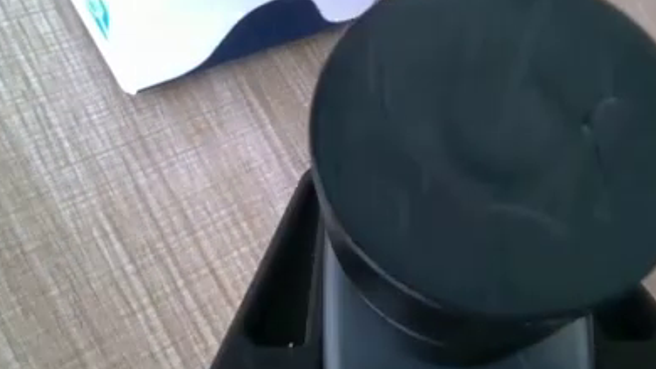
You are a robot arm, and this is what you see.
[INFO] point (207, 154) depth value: 190 mm
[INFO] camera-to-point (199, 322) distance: 171 mm
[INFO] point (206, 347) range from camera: 169 mm
